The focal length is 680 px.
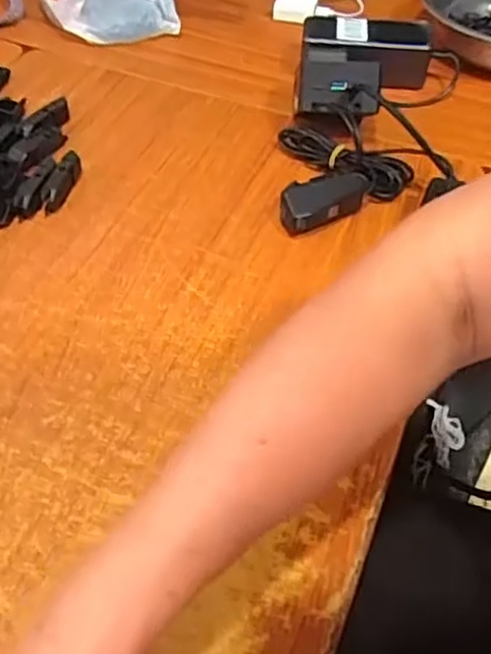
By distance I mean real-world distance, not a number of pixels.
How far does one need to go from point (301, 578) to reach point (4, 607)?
0.16m

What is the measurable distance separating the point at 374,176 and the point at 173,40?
0.31 metres

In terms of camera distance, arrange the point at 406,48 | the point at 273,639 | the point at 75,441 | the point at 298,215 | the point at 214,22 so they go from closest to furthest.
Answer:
1. the point at 273,639
2. the point at 75,441
3. the point at 298,215
4. the point at 406,48
5. the point at 214,22

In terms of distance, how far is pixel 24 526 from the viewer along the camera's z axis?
400 mm

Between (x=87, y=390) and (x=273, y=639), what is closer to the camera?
(x=273, y=639)

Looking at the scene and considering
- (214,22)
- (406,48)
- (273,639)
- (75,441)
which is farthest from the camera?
(214,22)

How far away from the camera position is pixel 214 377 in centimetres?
46.6

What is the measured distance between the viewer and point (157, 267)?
52.5 centimetres

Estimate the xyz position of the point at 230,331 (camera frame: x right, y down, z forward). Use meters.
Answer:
(-0.011, 0.002, 0.488)

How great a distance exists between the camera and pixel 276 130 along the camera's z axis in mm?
629

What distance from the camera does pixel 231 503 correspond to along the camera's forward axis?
0.28 meters

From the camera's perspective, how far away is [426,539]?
1.758ft

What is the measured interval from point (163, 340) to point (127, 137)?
0.24m

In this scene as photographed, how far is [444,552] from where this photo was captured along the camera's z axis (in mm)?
532

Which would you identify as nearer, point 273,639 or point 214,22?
point 273,639

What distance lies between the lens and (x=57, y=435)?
1.432 feet

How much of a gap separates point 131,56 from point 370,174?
316 mm

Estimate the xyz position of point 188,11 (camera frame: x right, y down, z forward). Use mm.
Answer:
(-70, -389, 801)

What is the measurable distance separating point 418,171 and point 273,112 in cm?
15.2

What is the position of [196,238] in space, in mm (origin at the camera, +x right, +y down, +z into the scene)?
(-41, -73, 545)

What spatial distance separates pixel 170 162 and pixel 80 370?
0.752 ft

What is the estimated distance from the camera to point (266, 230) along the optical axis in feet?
1.81

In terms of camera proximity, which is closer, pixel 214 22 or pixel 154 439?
pixel 154 439
